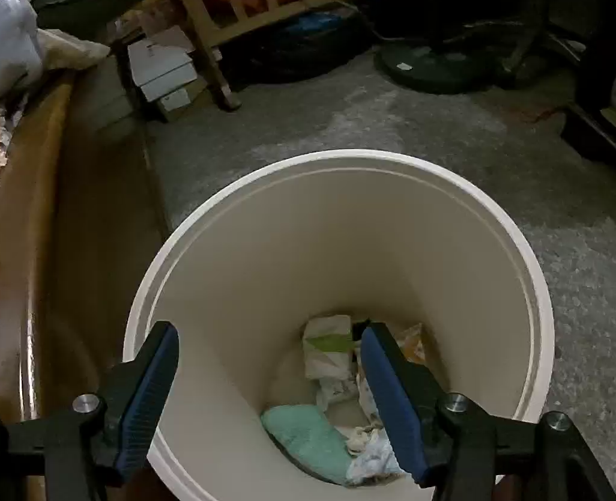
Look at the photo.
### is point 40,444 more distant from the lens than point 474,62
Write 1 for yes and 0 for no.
0

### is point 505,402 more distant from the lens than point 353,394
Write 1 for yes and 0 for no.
0

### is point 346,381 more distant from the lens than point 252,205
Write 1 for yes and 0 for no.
1

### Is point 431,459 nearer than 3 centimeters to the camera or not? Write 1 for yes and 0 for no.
0

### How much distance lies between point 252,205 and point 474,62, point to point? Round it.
88 centimeters

